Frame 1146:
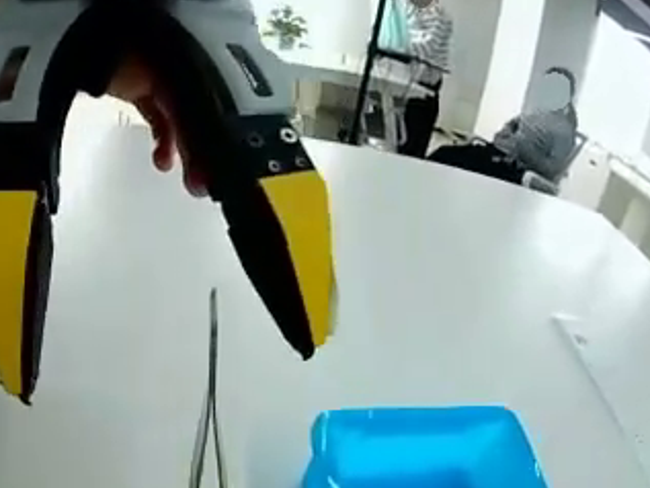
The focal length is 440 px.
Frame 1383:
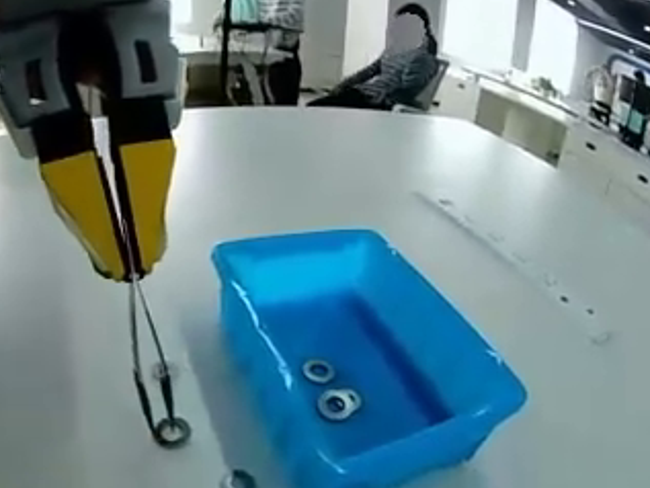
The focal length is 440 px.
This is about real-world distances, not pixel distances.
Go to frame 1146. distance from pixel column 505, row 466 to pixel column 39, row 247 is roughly 238 millimeters
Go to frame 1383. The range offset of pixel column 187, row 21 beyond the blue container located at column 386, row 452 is 3283 millimeters.
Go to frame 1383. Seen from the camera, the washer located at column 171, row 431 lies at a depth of 195 millimeters.
